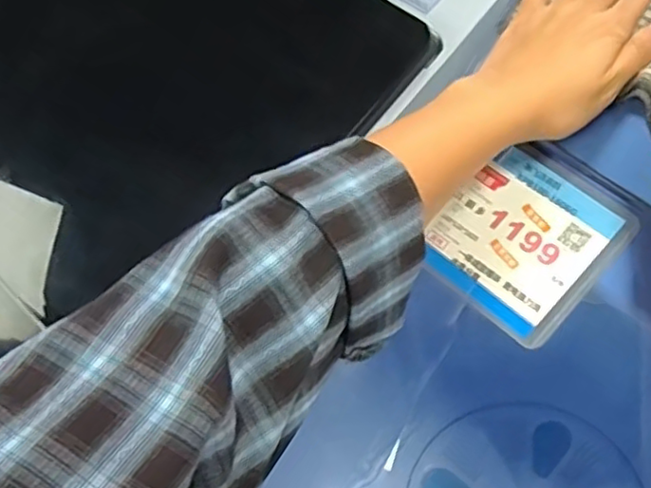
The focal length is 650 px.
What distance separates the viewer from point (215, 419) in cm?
23.8

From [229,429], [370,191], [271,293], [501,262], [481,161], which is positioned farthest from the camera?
[501,262]

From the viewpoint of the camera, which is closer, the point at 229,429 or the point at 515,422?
the point at 229,429

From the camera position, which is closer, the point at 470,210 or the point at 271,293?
the point at 271,293

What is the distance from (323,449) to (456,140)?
72.1 centimetres

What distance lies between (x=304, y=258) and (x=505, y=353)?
76.6 centimetres

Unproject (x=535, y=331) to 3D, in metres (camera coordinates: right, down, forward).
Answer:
(0.128, 0.054, 0.379)

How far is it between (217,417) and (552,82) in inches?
10.33

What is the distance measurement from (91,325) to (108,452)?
51 millimetres

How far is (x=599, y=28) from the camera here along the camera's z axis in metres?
0.39

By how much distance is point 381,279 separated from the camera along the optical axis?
0.31 meters

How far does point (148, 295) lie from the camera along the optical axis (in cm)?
26.4

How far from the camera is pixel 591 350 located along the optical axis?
918 millimetres

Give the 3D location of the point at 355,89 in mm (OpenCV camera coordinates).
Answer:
(26, -123, 533)

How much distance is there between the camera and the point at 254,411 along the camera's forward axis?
0.28 m

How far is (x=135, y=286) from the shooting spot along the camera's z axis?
0.27m

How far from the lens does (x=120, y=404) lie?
0.24m

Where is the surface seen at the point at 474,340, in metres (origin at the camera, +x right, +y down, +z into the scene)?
(0.235, 0.153, 0.988)

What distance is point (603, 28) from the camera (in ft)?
1.26

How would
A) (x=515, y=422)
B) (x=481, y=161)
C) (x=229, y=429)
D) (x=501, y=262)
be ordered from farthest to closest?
(x=515, y=422) > (x=501, y=262) > (x=481, y=161) > (x=229, y=429)

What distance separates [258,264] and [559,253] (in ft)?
0.69

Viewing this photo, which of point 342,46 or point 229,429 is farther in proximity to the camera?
point 342,46
